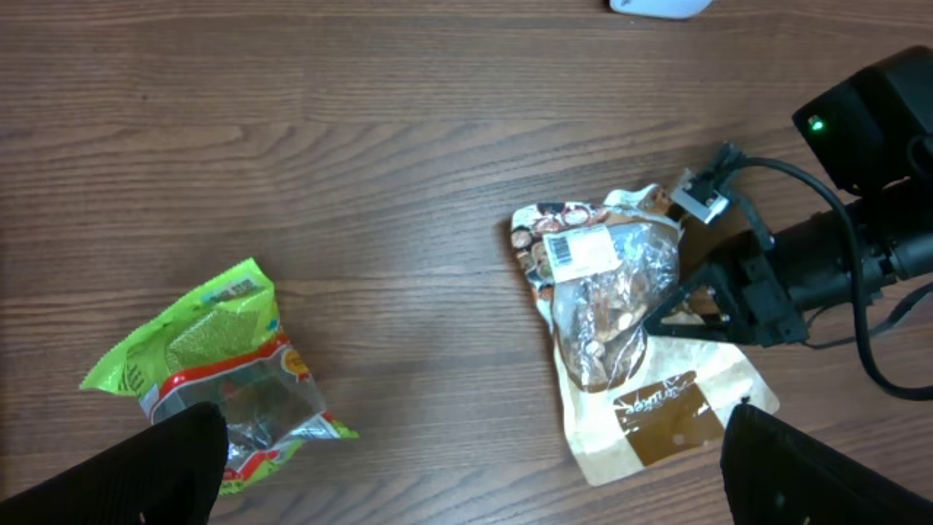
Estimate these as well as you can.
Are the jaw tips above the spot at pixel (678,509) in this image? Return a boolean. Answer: True.
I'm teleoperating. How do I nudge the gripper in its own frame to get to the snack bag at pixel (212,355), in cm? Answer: In the end effector's own frame, reaching the snack bag at pixel (212,355) takes a move of 16.8 cm to the left, 11.7 cm down and 17.9 cm forward.
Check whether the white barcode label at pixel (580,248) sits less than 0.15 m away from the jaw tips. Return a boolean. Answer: False
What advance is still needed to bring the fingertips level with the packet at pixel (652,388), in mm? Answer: 245 mm or so.
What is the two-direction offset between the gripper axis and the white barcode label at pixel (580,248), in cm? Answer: It's 8.7 cm to the right and 7.9 cm down.
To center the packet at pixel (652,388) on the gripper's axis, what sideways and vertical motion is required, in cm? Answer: The sideways and vertical offset from the gripper's axis to the packet at pixel (652,388) is 15.7 cm to the right and 20.1 cm down.
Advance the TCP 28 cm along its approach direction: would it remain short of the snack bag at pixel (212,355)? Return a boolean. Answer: False
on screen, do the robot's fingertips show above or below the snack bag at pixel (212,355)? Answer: The robot's fingertips appear below the snack bag at pixel (212,355) in the picture.
